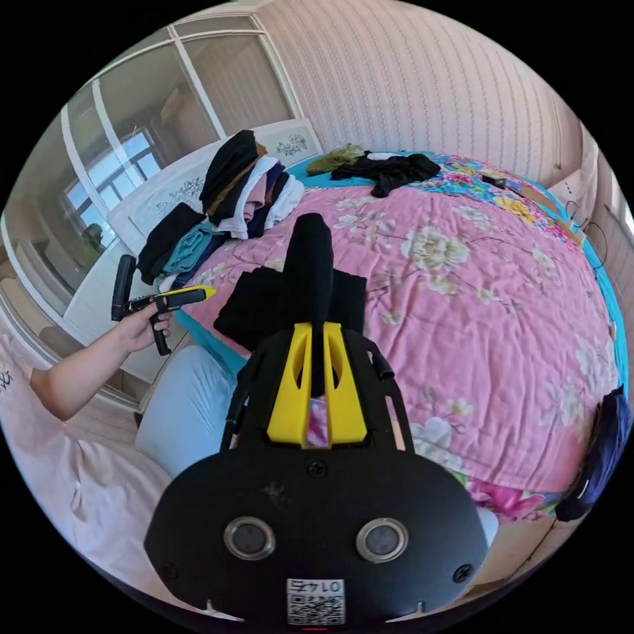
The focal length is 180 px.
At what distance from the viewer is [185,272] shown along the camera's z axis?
0.524 meters

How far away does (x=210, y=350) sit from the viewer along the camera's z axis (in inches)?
15.92

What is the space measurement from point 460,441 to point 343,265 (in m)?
0.365

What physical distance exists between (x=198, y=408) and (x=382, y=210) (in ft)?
2.188

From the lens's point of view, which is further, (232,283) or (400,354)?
(232,283)

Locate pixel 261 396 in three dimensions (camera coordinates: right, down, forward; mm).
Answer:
(-23, 30, 71)

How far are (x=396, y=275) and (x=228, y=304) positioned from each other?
14.04 inches

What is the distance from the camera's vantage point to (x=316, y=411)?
25.1cm

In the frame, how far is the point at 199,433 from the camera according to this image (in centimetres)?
25.7

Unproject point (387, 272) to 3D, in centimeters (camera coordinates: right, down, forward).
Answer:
(13.4, -9.8, 33.3)

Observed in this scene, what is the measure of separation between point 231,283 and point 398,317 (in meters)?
0.396

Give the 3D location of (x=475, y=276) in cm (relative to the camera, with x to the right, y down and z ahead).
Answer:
(29.6, -8.9, 26.8)

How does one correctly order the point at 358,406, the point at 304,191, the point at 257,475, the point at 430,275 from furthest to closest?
the point at 304,191 > the point at 430,275 > the point at 358,406 > the point at 257,475

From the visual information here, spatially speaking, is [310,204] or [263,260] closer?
[263,260]

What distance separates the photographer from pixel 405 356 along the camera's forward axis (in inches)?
9.35

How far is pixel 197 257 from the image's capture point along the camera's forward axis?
535 millimetres

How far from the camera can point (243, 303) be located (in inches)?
14.60

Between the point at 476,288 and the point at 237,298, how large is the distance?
0.479m

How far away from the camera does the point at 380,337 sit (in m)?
0.264

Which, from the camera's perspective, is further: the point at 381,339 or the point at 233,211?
the point at 233,211

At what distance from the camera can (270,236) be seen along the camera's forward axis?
529 millimetres

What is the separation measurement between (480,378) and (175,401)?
51.1cm

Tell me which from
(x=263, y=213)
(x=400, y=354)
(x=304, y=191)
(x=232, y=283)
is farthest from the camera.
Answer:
(x=304, y=191)
